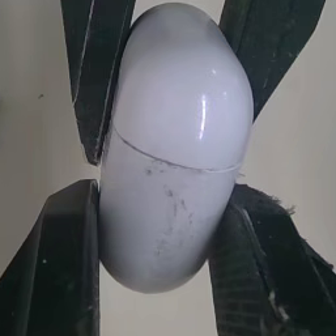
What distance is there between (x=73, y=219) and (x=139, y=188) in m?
0.011

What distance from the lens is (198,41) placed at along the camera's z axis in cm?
7.8

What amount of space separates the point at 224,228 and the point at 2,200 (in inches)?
5.08

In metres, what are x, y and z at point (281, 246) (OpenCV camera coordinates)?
(0.015, 0.010, 0.072)

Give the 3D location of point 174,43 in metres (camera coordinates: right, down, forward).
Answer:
(0.001, -0.018, 0.076)

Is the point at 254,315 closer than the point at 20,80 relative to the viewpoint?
Yes

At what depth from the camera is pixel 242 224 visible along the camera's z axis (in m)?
0.074

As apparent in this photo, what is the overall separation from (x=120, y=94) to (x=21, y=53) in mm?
149

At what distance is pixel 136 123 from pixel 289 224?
0.085 ft

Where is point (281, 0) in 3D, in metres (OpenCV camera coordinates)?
(0.020, -0.030, 0.093)

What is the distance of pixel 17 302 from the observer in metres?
0.066

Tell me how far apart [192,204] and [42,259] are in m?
0.023

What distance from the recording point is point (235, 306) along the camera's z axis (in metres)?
0.074

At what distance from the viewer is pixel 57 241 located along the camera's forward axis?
2.77 inches

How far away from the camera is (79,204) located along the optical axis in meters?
0.078

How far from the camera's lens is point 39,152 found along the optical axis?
0.650 feet

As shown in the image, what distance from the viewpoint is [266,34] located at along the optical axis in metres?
0.094

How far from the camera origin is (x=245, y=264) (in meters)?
0.072
